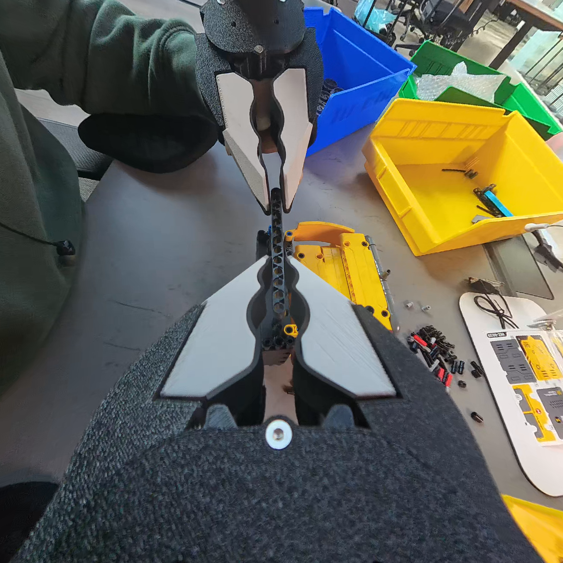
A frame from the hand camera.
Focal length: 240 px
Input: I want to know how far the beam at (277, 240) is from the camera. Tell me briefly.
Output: That's 16.0 cm.
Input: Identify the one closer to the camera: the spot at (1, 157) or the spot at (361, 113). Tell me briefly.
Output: It's the spot at (1, 157).
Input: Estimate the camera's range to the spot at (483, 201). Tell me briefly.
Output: Maybe 45.6 cm.
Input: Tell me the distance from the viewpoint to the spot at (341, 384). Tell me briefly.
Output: It's about 6.6 cm away.
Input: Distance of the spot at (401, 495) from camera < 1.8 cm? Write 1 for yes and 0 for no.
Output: 0
